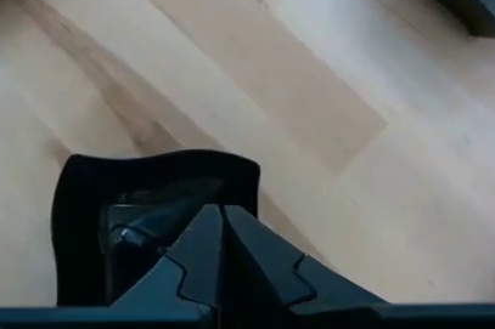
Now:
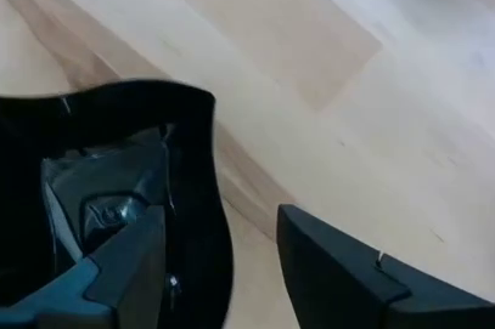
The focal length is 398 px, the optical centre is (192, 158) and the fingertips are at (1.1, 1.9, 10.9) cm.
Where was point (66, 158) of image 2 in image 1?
[136, 204]
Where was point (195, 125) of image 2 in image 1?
[243, 187]
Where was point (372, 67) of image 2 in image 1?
[380, 141]
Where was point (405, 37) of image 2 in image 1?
[407, 117]
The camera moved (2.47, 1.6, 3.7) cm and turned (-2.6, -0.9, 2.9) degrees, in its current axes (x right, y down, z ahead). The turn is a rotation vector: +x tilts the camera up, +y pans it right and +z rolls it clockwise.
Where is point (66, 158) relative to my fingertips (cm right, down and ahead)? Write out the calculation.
Match in image 1: (136, 204)
Lens distortion: small
Corrected for the turn = (136, 204) rotated by (2.6, 0.9, -2.9) degrees = (145, 188)
Shift in x = 145 - 66 = 79 px
Pixels from centre = 145 - 192 = -47 px
Depth = (focal length * move right - pixels from centre * move ahead) / shift = (398 * 2.47 - (-47) * 3.7) / 79 = (983.06 - (-173.9)) / 79 = 1156.96 / 79 = 14.6 cm
Right of the camera = (x - centre x) * depth / focal length = (66 - 192) * 14.6 / 398 = -4.6 cm
Down from the camera = (y - centre y) * depth / focal length = (158 - 158) * 14.6 / 398 = 0.0 cm
Offset = (right, down, depth) - fingertips = (-4.6, 0.0, 14.6) - (1.1, 1.9, 10.9) = (-5.7, -1.9, 3.7) cm
Between the fingers? no
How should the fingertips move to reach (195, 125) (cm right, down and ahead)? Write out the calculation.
Match in image 1: (243, 187)
Lens distortion: small
Corrected for the turn = (243, 187) rotated by (2.6, 0.9, -2.9) degrees = (250, 166)
Shift in x = 250 - 195 = 55 px
Pixels from centre = 250 - 192 = 58 px
Depth = (focal length * move right - pixels from centre * move ahead) / shift = (398 * 2.47 - 58 * 3.7) / 55 = (983.06 - 214.6) / 55 = 768.46 / 55 = 14.0 cm
Right of the camera = (x - centre x) * depth / focal length = (195 - 192) * 14.0 / 398 = 0.1 cm
Down from the camera = (y - centre y) * depth / focal length = (125 - 158) * 14.0 / 398 = -1.2 cm
Offset = (right, down, depth) - fingertips = (0.1, -1.2, 14.0) - (1.1, 1.9, 10.9) = (-1.0, -3.1, 3.1) cm
Between the fingers? no
